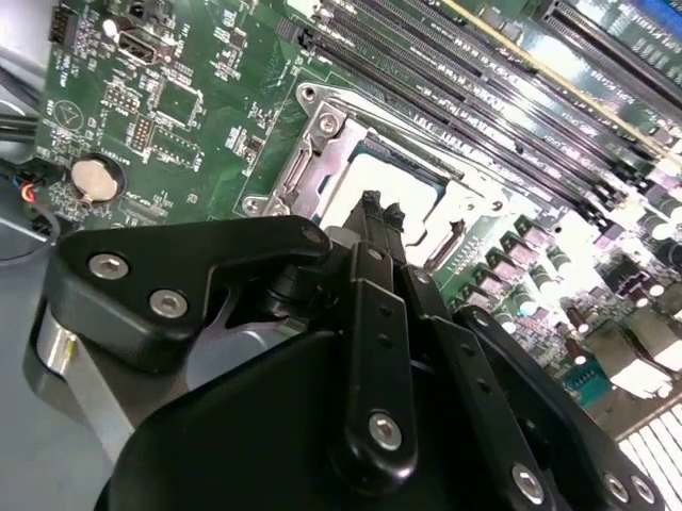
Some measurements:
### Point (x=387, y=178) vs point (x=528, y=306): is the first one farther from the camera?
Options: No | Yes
No

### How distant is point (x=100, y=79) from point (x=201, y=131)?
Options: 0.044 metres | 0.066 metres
0.044 metres

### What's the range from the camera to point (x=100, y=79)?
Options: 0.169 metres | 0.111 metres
0.169 metres

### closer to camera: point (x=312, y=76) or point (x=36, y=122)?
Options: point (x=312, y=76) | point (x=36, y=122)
point (x=312, y=76)

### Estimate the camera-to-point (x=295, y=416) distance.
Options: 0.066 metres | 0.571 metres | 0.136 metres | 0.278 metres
0.066 metres

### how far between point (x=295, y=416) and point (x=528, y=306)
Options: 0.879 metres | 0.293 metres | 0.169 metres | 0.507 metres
0.169 metres

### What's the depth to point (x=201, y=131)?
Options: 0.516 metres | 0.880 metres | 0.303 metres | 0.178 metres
0.178 metres

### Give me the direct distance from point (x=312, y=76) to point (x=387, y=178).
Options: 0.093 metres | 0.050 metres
0.050 metres

